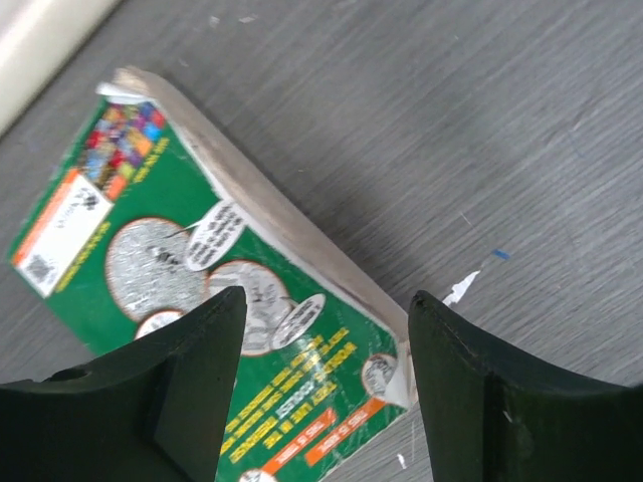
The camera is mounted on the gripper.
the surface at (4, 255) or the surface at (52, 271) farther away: surface at (4, 255)
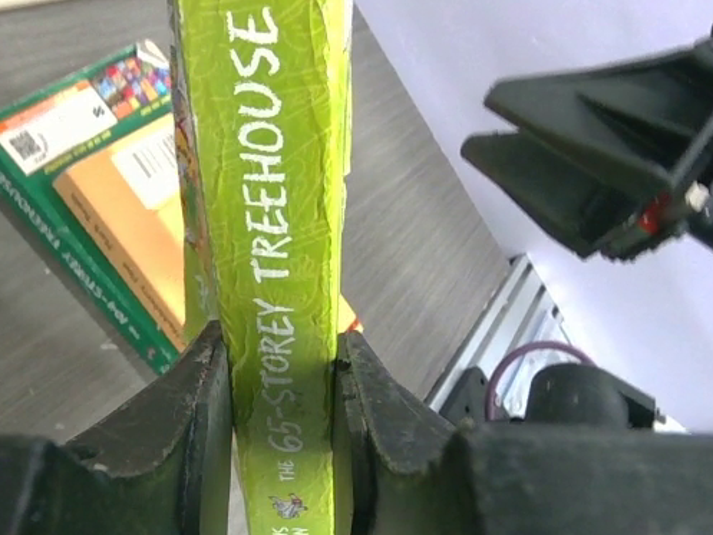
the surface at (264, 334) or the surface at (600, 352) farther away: surface at (600, 352)
